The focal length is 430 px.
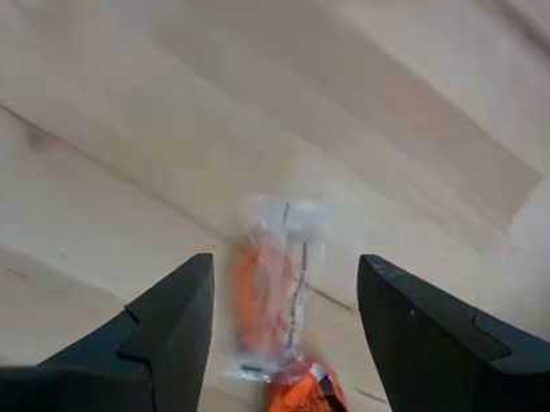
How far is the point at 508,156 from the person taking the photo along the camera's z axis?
0.188m

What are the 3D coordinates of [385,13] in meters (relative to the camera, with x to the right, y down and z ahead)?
(0.040, -0.070, 0.159)

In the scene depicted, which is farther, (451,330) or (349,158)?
(349,158)

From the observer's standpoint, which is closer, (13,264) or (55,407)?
(55,407)

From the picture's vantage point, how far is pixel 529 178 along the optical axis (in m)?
0.194

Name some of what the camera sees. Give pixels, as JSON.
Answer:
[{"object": "clear-wrapped orange sweet", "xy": [269, 294]}]

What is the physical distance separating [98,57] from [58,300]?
0.092m

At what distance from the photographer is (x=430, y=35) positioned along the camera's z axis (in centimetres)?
16.5

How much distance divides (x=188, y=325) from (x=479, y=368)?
4.8 cm

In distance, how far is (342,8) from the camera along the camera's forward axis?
15.5 cm

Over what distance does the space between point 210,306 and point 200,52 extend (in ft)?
0.302

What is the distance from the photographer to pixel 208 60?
15.0 cm

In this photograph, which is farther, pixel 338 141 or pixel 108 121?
pixel 338 141

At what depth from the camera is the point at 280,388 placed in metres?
0.189

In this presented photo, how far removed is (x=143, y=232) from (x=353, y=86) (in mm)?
97

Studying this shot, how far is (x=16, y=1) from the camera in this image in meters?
0.132

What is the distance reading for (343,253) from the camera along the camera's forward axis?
0.184 metres

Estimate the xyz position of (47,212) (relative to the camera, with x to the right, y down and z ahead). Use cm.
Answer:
(-8.3, 0.2, 15.2)
